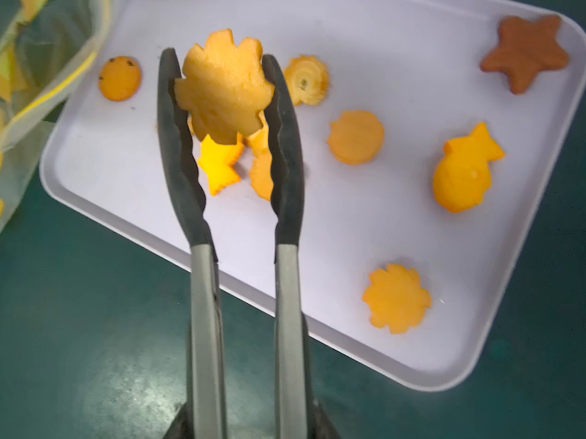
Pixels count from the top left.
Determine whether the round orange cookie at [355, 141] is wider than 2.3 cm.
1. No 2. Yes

2.

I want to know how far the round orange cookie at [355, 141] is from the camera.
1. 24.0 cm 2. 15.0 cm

1.

